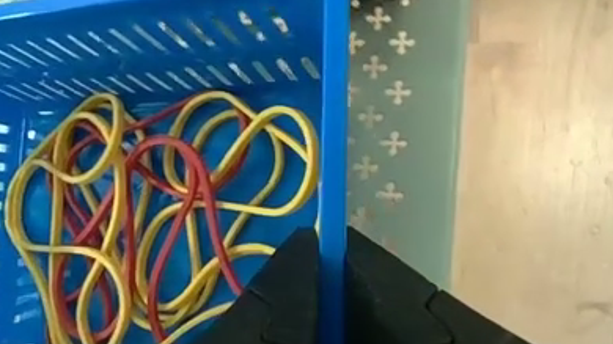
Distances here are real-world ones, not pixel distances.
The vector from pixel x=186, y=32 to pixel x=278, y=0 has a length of 0.029 m.
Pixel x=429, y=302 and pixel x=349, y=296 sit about 0.018 m from each other.
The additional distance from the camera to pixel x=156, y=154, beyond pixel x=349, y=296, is 0.078 m.
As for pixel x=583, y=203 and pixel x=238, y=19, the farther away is pixel x=583, y=203.
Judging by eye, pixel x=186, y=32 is 0.127 m from the camera.
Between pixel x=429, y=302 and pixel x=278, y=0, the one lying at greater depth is pixel x=278, y=0.
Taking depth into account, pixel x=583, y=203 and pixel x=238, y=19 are 0.235 m apart.
